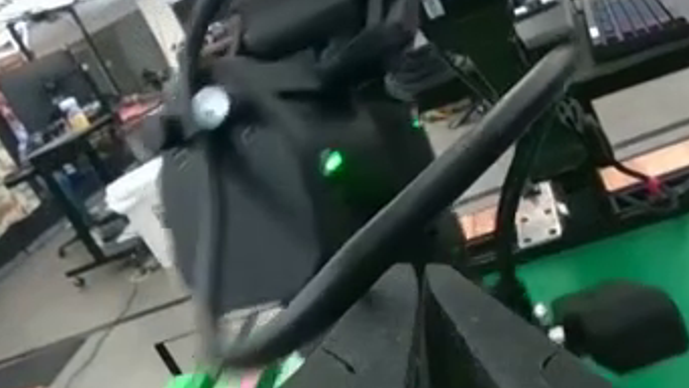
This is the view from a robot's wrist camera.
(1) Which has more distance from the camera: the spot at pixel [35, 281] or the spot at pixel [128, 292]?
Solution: the spot at pixel [35, 281]
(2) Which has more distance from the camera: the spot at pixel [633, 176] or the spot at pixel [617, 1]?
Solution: the spot at pixel [617, 1]
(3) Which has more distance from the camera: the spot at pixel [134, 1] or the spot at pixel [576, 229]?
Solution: the spot at pixel [134, 1]
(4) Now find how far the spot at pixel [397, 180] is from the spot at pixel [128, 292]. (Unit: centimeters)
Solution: around 407 centimetres
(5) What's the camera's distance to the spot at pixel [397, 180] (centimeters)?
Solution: around 25 centimetres
